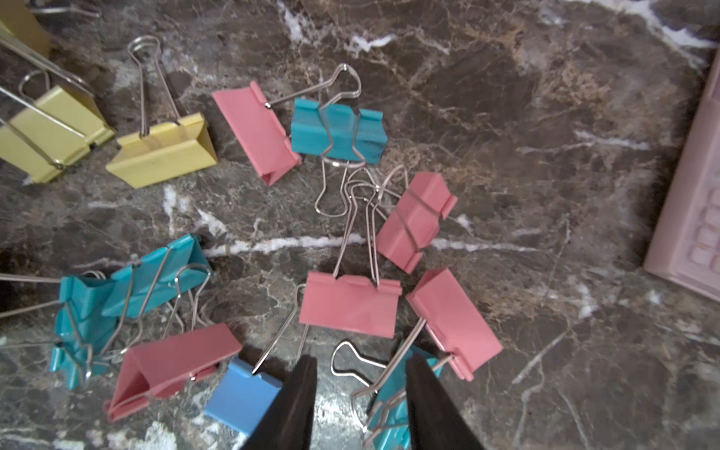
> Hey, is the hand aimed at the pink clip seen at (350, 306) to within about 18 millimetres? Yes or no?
Yes
